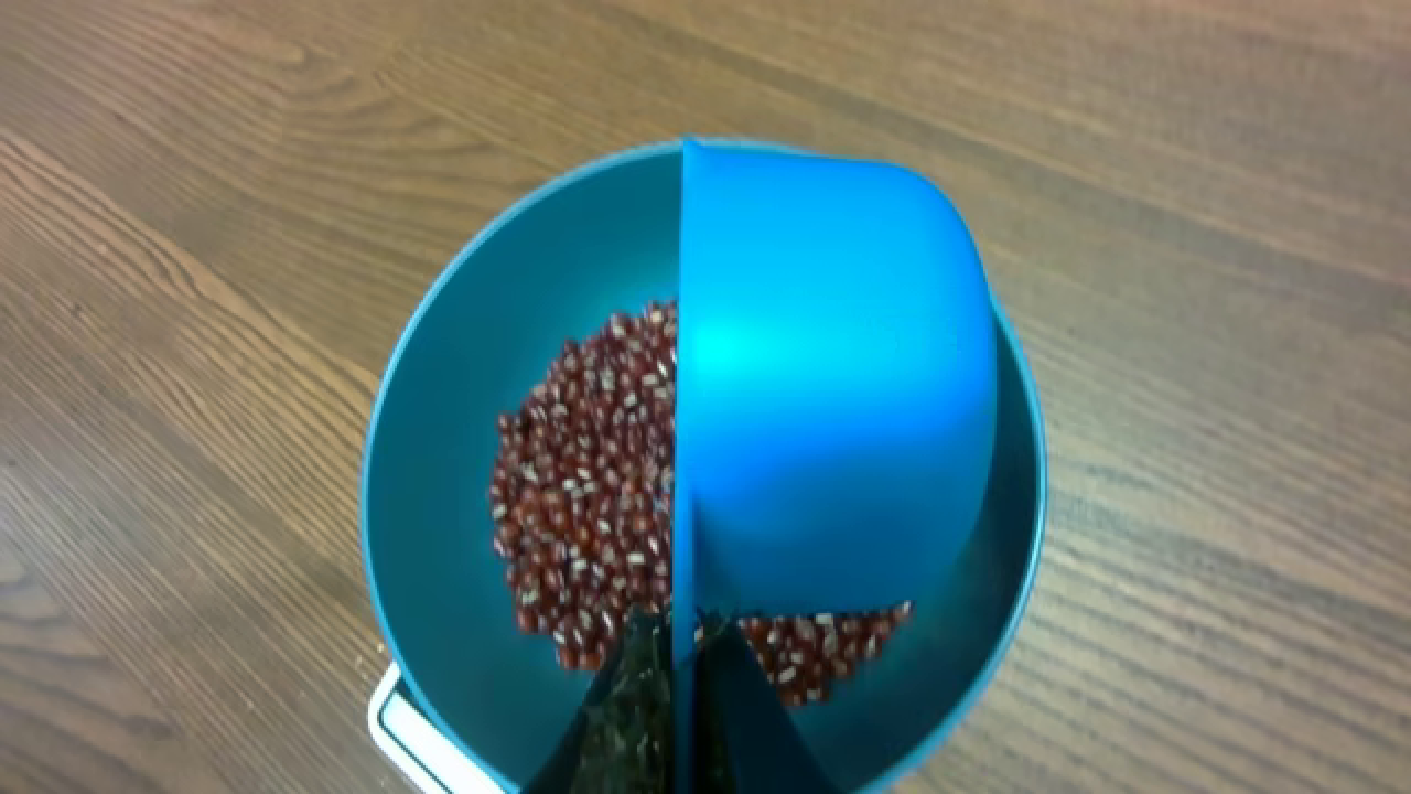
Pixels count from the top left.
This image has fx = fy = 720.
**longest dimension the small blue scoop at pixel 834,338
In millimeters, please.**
71 millimeters

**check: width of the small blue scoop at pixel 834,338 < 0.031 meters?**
no

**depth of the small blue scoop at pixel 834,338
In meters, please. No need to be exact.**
0.10 meters

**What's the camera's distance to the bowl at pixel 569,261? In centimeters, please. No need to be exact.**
22 centimeters

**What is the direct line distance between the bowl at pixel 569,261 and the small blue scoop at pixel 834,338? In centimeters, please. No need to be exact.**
14 centimeters

